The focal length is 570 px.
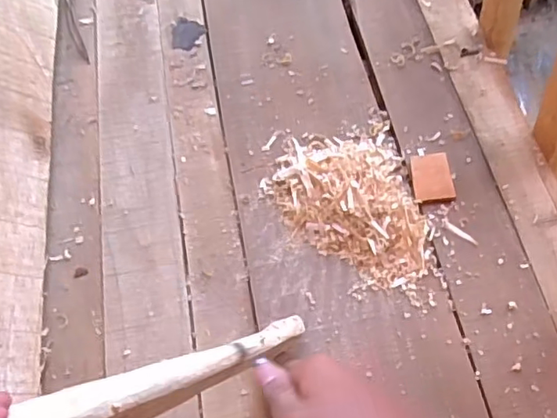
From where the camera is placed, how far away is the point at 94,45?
83.7 centimetres

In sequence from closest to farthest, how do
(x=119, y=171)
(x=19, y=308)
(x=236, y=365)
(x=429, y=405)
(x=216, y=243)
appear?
1. (x=236, y=365)
2. (x=429, y=405)
3. (x=19, y=308)
4. (x=216, y=243)
5. (x=119, y=171)

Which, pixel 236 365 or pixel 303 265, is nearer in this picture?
pixel 236 365

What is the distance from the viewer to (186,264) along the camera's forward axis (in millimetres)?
623

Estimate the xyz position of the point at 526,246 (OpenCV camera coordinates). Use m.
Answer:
(0.266, 0.041, 0.582)

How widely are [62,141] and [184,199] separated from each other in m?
0.182

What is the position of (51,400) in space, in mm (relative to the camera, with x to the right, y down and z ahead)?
(-92, 79, 234)

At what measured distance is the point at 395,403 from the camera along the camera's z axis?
1.658 feet

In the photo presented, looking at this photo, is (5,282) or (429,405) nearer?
(429,405)

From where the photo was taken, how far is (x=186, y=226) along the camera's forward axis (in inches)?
25.66

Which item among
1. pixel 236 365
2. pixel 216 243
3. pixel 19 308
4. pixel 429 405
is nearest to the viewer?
pixel 236 365

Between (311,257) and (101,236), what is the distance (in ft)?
0.776

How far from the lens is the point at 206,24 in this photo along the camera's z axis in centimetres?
84.3

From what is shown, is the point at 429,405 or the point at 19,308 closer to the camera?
the point at 429,405

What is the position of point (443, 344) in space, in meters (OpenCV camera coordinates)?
(0.163, 0.134, 0.534)

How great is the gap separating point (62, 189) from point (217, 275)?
22.2 cm

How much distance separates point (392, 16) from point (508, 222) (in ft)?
1.179

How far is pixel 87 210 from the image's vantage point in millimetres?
677

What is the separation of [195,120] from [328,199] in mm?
222

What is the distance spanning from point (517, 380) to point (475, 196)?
0.214 metres

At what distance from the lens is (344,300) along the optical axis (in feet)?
1.874

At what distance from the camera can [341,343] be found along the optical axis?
0.545m

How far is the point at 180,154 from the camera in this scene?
71.2 centimetres
